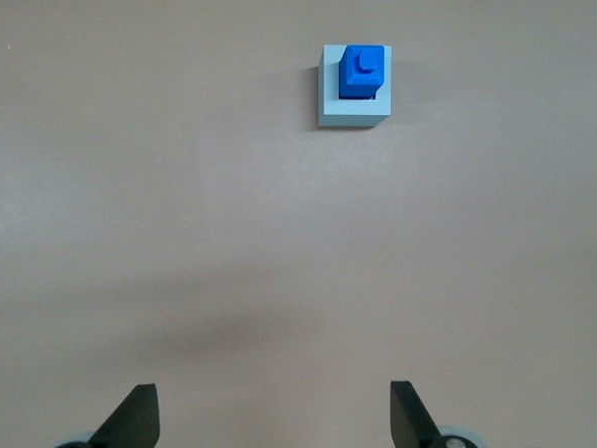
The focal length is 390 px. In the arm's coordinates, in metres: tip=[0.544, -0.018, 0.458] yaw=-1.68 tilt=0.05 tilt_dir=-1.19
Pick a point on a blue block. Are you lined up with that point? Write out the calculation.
Blue block: pixel (362, 61)
Where the gripper would land: (284, 248)
Error right in the picture ~ 0.101 m
Error up in the picture ~ 0.236 m
Picture right, in the arm's axes = (cos(yaw), sin(yaw)) = (cos(-1.68), sin(-1.68)) = (-0.109, -0.994)
Picture up, in the arm's axes = (-sin(yaw), cos(yaw)) = (0.994, -0.109)
Move = error right * picture right + error up * picture up = 0.101 * (-0.109, -0.994) + 0.236 * (0.994, -0.109) = (0.224, -0.126) m
New position = tip + move = (0.544, -0.018) + (0.224, -0.126) = (0.768, -0.144) m
Length of the move = sqrt(0.224**2 + (-0.126)**2) = 0.257 m
Lined up (within 0.02 m)? 0.257 >= 0.02, so no
